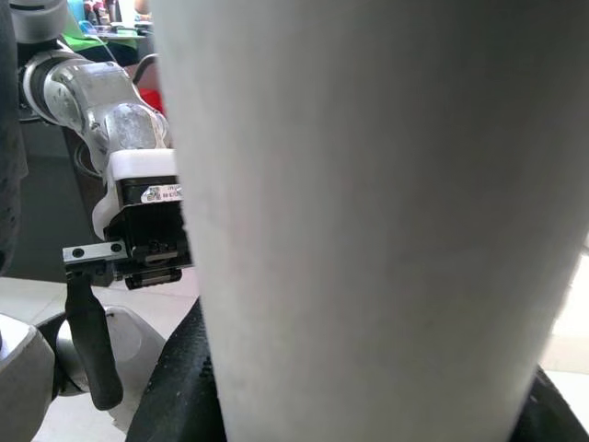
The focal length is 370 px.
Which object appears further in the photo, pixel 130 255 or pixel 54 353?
pixel 54 353

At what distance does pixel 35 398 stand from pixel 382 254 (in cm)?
37.1

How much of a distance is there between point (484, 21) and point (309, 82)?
21 mm

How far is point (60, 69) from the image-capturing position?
29.4 cm

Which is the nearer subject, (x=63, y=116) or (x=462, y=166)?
(x=462, y=166)

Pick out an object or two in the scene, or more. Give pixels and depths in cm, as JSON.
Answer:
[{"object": "leg", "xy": [368, 231], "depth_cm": 4.9}]

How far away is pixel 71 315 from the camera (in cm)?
18.7

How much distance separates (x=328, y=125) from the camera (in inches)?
1.84

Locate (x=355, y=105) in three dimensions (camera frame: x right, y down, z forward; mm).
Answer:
(7, -14, 46)

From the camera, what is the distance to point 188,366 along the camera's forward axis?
0.066 metres

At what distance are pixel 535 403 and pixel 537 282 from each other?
0.025 meters

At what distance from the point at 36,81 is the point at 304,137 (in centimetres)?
34.4

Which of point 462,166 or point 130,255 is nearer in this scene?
point 462,166

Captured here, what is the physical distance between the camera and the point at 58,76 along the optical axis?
0.292 meters

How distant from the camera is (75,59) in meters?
0.306

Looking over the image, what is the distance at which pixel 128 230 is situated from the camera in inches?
7.18

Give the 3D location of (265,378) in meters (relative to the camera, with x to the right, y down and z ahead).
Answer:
(-0.005, 0.027, 0.062)

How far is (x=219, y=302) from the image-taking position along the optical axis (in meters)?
0.062
